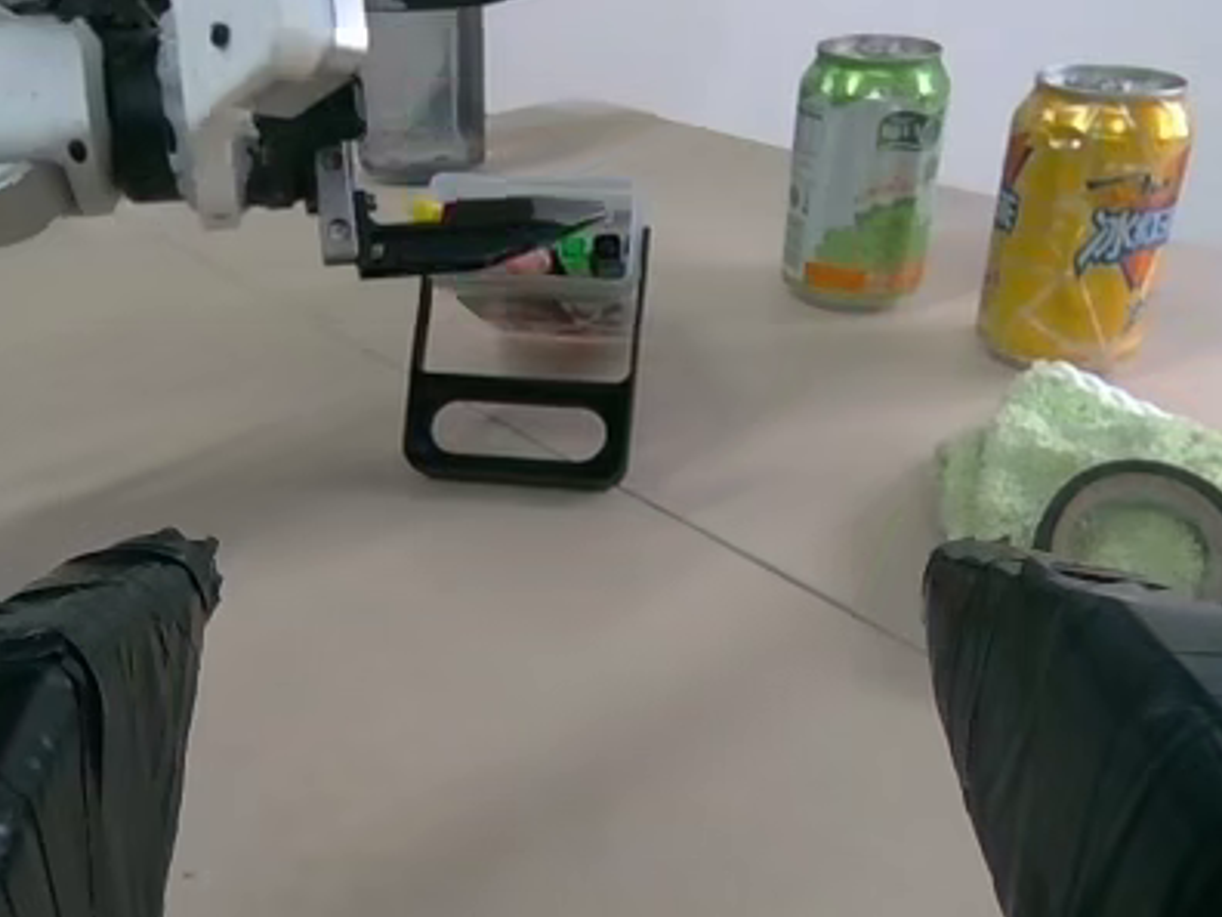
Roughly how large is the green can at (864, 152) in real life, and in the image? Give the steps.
Real size ~ 11.1 cm
Endpoints: (844, 305), (881, 36)
Size in pixels = sqrt((881 - 844)**2 + (305 - 36)**2) = 272 px
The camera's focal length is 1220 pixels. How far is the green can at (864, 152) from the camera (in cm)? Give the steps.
Distance from the camera = focal length * real size / size in pixels = 1220 * 11.1 / 272 = 49.8 cm
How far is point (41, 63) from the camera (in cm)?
31.3
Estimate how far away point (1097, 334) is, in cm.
44.7
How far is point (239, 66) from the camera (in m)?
0.280
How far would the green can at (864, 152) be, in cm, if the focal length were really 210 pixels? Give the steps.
Distance from the camera = focal length * real size / size in pixels = 210 * 11.1 / 272 = 8.6 cm
